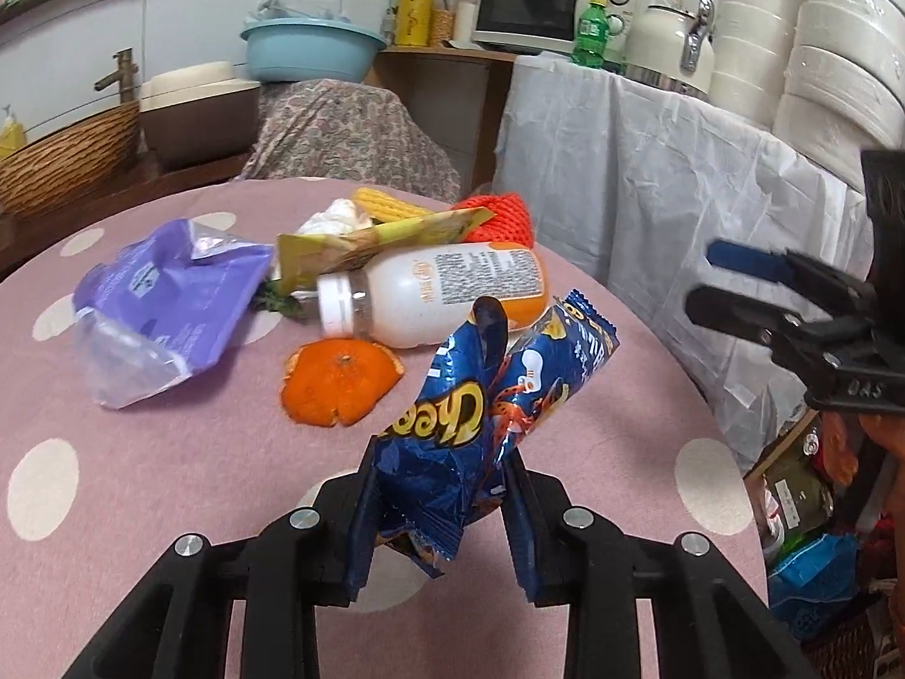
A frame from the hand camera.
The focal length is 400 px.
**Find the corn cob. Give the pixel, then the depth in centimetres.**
(390, 204), 32.1 centimetres

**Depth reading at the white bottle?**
approximately 21.6 centimetres

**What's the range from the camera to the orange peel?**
approximately 19.7 centimetres

